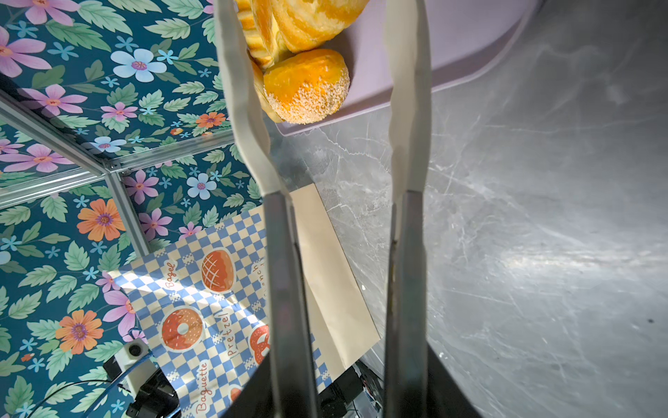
Query: Which of the point at (332, 205) and the lilac tray at (452, 43) is at the front, depth-wise? Answer in a sentence.
Result: Between the point at (332, 205) and the lilac tray at (452, 43), the lens is nearest to the lilac tray at (452, 43).
Query: What distance separates the sesame bun at (306, 85) from the camera in meters? Answer in a sentence.
Result: From the viewpoint of this photo, the sesame bun at (306, 85) is 0.19 m away.
Query: I'm wondering how far the sesame bun at (306, 85) is from the point at (539, 299). (in meters) Answer in a sentence.
Result: The straight-line distance between the point at (539, 299) and the sesame bun at (306, 85) is 0.22 m.
